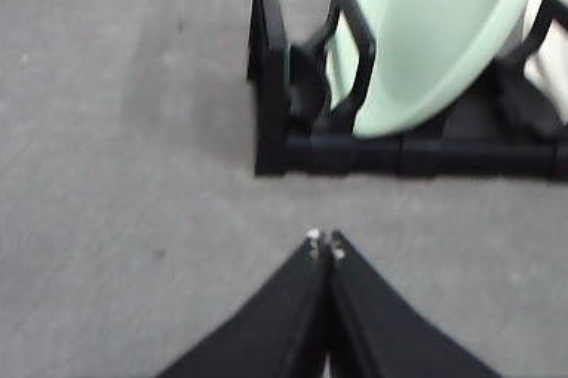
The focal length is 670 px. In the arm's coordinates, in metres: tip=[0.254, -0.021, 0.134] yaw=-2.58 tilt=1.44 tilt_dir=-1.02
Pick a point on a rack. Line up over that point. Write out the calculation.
Rack: at (435, 153)
Going straight down, the gripper lands: below the image
Offset right in the image ≈ 0.075 m
Offset up in the image ≈ 0.220 m
Image right, in the arm's axes = (cos(yaw), sin(yaw)) = (cos(-2.58), sin(-2.58)) = (-0.846, -0.533)
Image up, in the arm's axes = (-sin(yaw), cos(yaw)) = (0.533, -0.846)
Move = offset right × image right + offset up × image up = 0.075 × (-0.846, -0.533) + 0.220 × (0.533, -0.846) = (0.054, -0.226) m
Target = tip + move = (0.254, -0.021) + (0.054, -0.226) = (0.308, -0.247) m
Length of the move = √(0.054² + (-0.226)²) = 0.232 m
Lined up already (within 0.02 m)? 0.232 ≥ 0.02, so no
